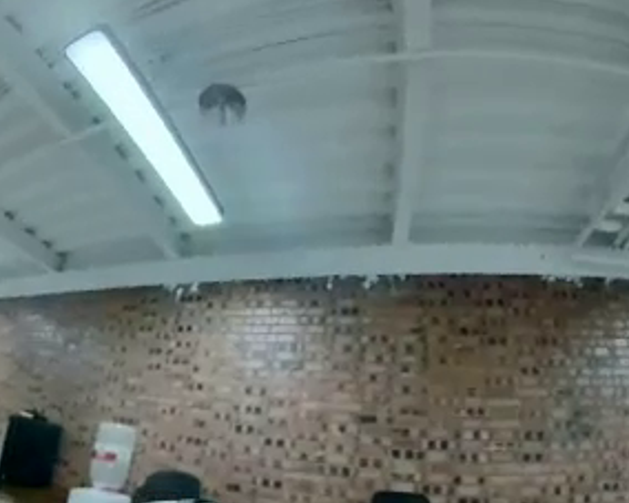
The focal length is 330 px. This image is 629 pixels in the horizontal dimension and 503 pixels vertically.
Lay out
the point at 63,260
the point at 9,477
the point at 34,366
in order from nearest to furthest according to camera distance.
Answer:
the point at 9,477 < the point at 34,366 < the point at 63,260

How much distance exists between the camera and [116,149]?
2.513m

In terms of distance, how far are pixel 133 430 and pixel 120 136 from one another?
2.492 meters

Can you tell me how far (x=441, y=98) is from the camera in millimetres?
2327

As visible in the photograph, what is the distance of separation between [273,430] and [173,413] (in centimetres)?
88.4

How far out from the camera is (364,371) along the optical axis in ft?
8.178

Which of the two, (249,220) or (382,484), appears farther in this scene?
(249,220)

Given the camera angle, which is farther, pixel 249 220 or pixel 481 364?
pixel 249 220

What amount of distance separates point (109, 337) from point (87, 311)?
0.578 m

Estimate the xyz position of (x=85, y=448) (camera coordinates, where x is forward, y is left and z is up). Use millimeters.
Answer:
(2169, 2014, -1772)

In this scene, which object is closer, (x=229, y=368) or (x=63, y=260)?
(x=229, y=368)

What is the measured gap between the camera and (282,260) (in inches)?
124.63

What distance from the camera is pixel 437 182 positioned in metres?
2.905

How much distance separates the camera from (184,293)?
10.196 ft

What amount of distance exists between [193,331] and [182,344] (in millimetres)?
163

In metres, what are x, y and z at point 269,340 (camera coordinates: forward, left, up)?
(2.709, 0.353, -0.725)

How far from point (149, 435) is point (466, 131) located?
11.102ft

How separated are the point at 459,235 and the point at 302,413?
224.2 centimetres

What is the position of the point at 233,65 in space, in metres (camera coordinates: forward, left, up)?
(2.099, 0.438, 1.213)

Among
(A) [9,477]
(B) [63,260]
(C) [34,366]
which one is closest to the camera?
(A) [9,477]

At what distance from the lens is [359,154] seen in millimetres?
2697

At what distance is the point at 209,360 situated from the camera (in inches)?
104.19

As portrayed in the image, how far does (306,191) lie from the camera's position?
2.994 m
